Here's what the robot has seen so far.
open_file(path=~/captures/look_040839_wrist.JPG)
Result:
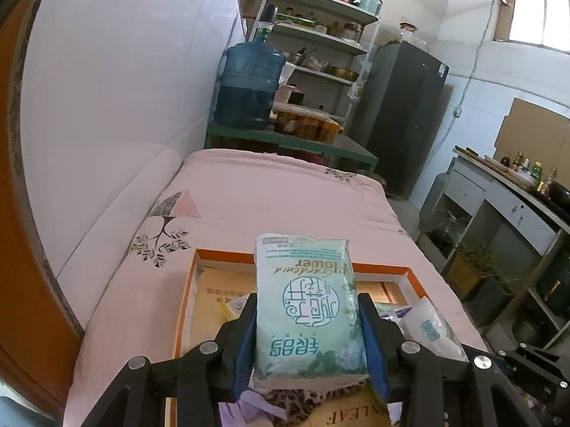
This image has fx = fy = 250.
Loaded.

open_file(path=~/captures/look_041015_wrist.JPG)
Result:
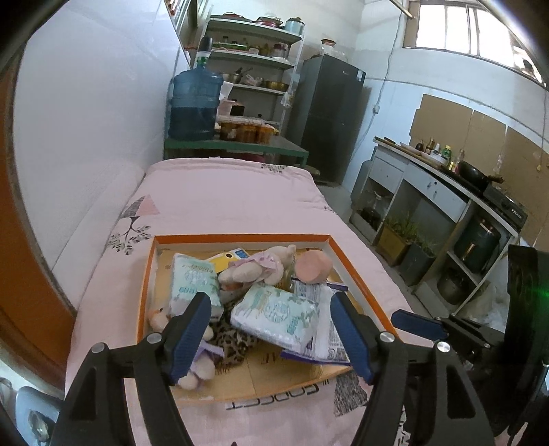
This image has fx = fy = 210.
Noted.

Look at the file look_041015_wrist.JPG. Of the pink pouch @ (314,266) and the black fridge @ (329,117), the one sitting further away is the black fridge.
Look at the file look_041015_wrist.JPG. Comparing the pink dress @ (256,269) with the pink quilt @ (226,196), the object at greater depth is the pink quilt.
